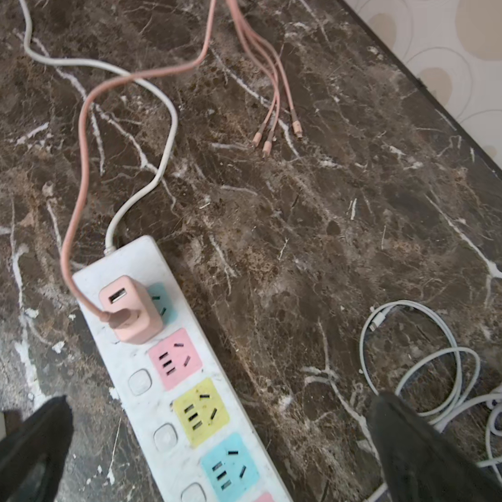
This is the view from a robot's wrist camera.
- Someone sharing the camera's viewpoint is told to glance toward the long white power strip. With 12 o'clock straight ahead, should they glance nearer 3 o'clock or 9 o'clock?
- 9 o'clock.
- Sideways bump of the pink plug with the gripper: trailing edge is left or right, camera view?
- Right.
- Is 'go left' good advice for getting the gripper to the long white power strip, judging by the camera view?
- Yes.
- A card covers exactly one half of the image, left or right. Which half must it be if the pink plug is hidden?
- Left.
